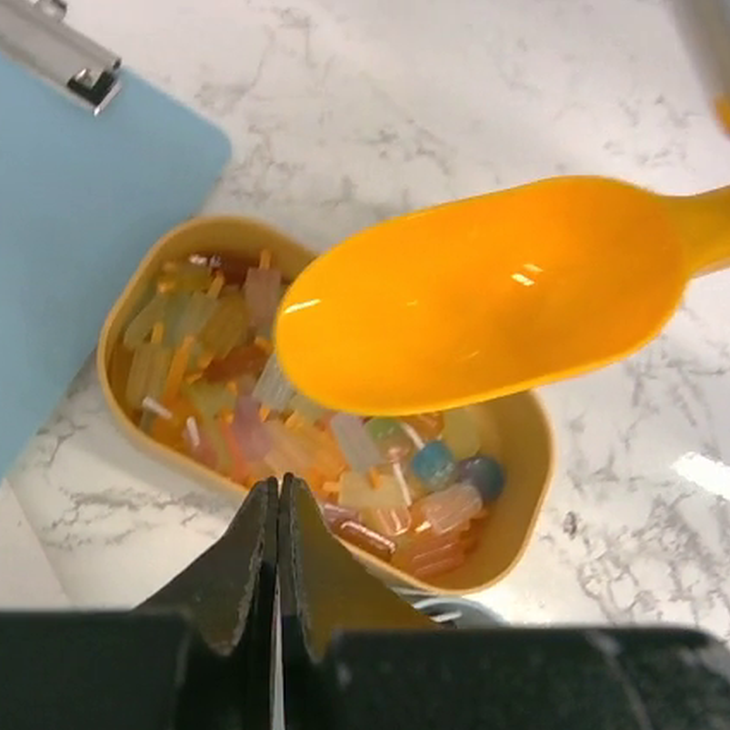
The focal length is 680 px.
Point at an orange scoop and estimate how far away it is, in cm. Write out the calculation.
Location: (480, 298)
Endpoints: (533, 184), (579, 373)
Size in the image = √((579 - 533)² + (373 - 184)²) = 195 px
Physical size ≈ 6.0 cm
Distance = focal length × physical size / size in the image = 680 × 6.0 / 195 = 20.9 cm
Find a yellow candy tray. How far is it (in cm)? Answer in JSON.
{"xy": [514, 430], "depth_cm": 29.7}
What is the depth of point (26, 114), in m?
0.297
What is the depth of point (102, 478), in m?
0.280
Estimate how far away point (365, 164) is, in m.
0.341
